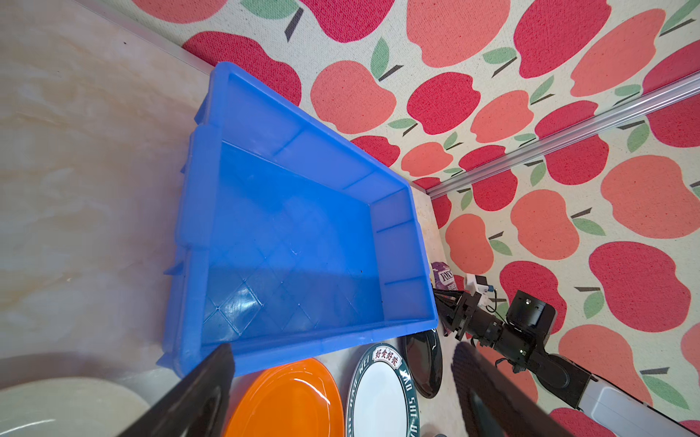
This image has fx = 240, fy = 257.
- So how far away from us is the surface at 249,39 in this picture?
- 0.338 m
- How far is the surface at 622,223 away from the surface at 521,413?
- 0.821 m
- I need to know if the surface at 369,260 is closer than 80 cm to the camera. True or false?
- True
